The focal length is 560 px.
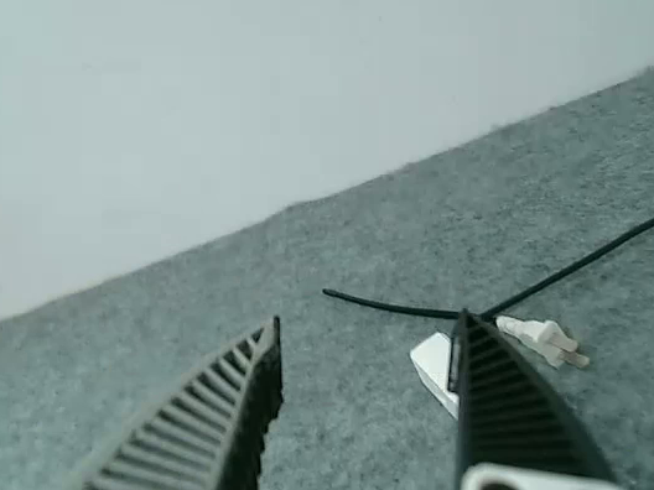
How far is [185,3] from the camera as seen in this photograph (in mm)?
410

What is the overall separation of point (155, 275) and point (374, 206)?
0.21m

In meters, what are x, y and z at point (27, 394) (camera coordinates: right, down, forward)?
(-0.234, 0.117, 0.445)

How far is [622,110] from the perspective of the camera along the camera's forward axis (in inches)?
16.38

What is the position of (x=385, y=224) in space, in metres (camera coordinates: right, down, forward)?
(0.045, -0.016, 0.428)

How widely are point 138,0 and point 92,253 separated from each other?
23.5 centimetres

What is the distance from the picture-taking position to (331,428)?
301mm

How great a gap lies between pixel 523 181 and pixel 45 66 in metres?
0.37

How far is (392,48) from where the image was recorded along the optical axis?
42.8 cm

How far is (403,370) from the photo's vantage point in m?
0.31

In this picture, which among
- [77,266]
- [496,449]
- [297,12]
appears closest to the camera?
[496,449]

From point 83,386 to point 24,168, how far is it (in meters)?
0.20

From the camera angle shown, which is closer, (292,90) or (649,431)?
(649,431)

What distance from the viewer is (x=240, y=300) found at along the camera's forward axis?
1.401 feet

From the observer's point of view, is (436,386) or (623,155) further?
(623,155)

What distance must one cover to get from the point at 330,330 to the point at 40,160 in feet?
0.98

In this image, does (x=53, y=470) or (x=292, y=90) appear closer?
(x=53, y=470)

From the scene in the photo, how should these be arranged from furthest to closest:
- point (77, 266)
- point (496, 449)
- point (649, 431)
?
point (77, 266) > point (649, 431) > point (496, 449)

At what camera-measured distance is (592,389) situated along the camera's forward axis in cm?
25.8

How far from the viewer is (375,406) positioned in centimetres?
30.0

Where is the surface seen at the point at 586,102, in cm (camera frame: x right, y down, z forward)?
(20.8, -11.5, 44.4)

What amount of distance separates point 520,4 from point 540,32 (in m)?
0.03

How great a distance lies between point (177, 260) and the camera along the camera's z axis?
20.28 inches
